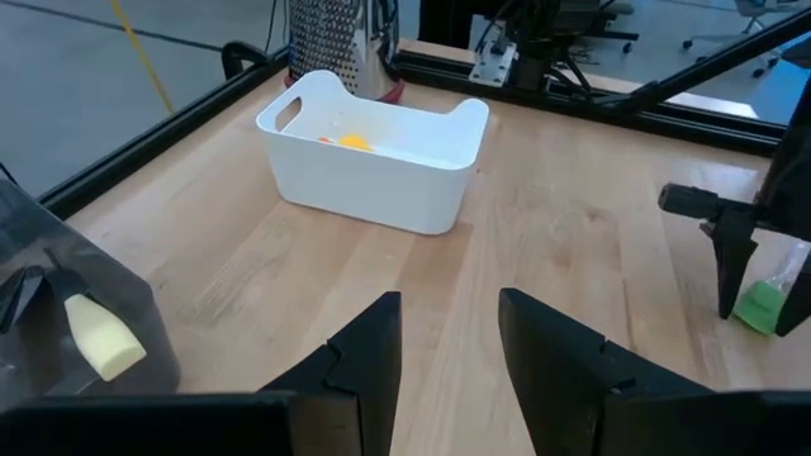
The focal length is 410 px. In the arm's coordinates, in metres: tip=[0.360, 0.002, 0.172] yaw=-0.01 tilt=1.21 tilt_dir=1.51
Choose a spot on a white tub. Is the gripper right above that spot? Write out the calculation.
White tub: pixel (380, 158)
Spot straight below the gripper: below the image
Offset right in the image: about -0.023 m
Offset up in the image: about 0.222 m
Image right, in the arm's axes = (cos(yaw), sin(yaw)) = (cos(-0.01), sin(-0.01)) = (1.000, -0.010)
Image up, in the arm's axes = (-sin(yaw), cos(yaw)) = (0.010, 1.000)
Move = offset right * image right + offset up * image up = -0.023 * (1.000, -0.010) + 0.222 * (0.010, 1.000) = (-0.021, 0.222) m
New position = tip + move = (0.360, 0.002) + (-0.021, 0.222) = (0.339, 0.224) m
Length of the move = sqrt((-0.021)^2 + 0.222^2) = 0.223 m
Lined up (within 0.02 m)? 0.223 >= 0.02, so no
